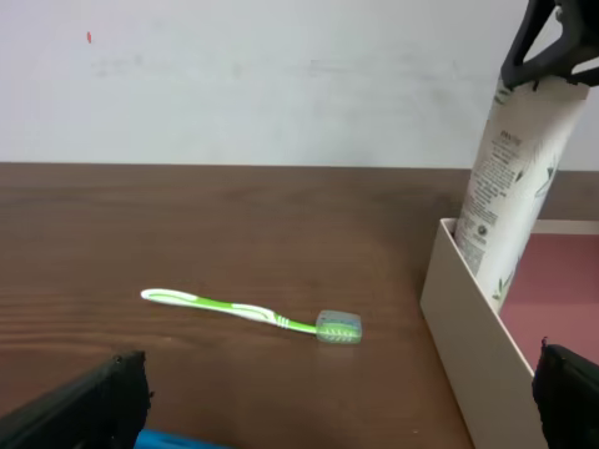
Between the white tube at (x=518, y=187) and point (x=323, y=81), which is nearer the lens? The white tube at (x=518, y=187).
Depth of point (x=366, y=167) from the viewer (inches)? ~24.7 inches.
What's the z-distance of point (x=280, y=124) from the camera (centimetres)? ~58.6 centimetres.
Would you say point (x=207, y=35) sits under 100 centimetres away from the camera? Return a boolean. True
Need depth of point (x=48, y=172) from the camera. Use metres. ~0.571 metres.
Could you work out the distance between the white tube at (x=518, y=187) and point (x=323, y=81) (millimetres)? ~376 millimetres.
